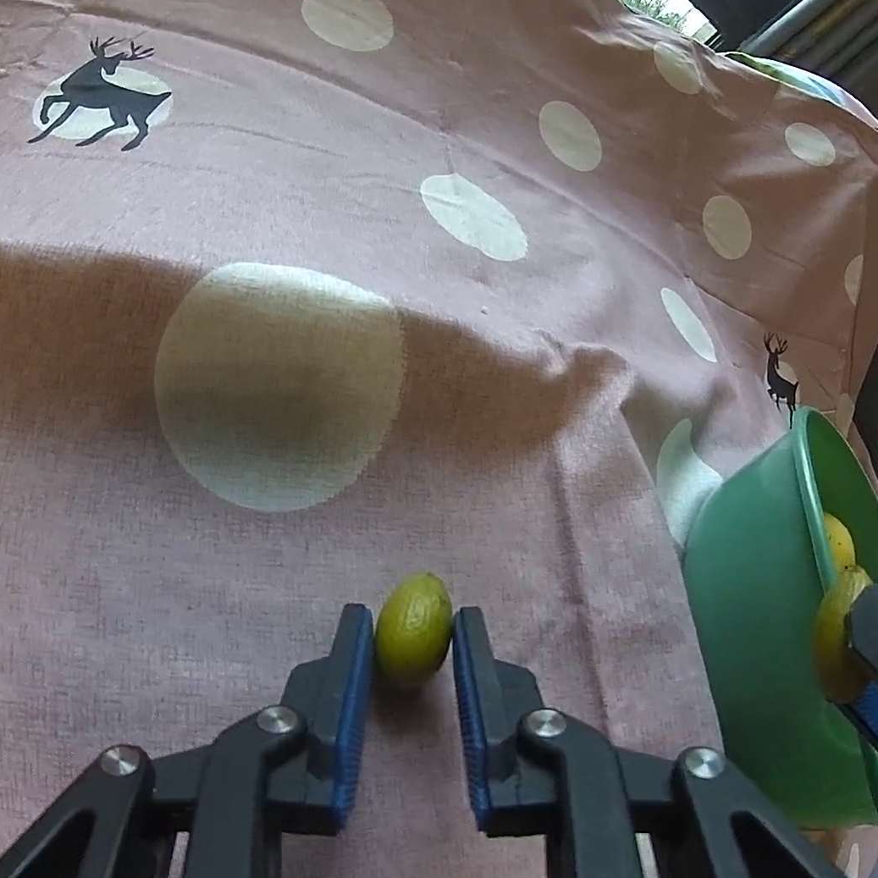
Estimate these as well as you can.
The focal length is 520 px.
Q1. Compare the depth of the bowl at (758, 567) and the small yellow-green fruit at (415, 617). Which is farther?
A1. The bowl is the more distant one.

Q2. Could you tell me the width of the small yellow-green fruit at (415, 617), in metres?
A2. Something like 0.017 m.

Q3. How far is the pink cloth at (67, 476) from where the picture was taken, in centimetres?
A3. Roughly 9.9 cm.

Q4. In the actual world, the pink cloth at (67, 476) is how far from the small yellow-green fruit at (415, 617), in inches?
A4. It comes to 3.4 in.

